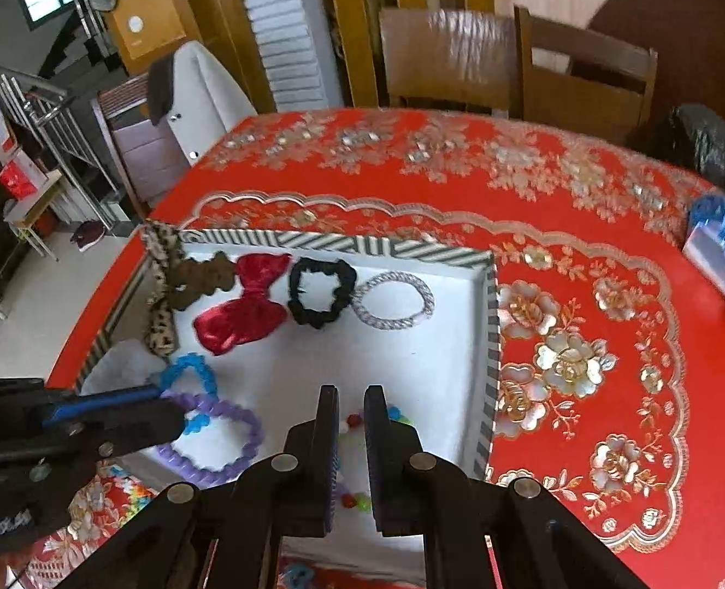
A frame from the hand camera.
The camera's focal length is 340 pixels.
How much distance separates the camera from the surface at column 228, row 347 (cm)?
24.2 cm or so.

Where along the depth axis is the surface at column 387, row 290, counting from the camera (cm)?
Close to 27.0 cm.

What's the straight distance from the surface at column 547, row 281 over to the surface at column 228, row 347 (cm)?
Best guess: 27.1 cm.

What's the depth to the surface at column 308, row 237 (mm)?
About 275 mm.

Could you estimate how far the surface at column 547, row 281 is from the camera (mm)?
The surface at column 547, row 281 sits about 264 mm away.

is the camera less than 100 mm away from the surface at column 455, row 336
Nope.

